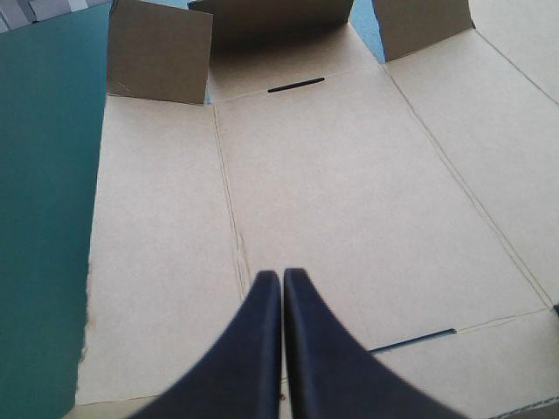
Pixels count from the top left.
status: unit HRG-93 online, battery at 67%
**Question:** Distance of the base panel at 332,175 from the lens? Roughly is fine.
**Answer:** It's about 36 cm away.

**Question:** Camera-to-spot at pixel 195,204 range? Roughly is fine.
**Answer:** About 36 cm from the camera.

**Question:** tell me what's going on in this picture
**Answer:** a piece of tan cardboard is opened out flat, with creases dividing it into panels and some darker flaps sticking up at the far end. there's a dark teal-green surface along the left and a bit of blue showing at the top. two dark gripper fingers reach in from the bottom middle.

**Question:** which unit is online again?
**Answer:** unit HRG-93

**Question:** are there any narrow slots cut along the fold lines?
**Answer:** yes, there are dark narrow slots along the fold lines near the top and bottom of the middle section.

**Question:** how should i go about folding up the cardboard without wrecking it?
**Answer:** lift each panel gently and bend it along the existing creases so it doesn't buckle or tear.

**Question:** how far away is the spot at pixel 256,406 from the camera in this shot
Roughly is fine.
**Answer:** 6 cm from the camera.

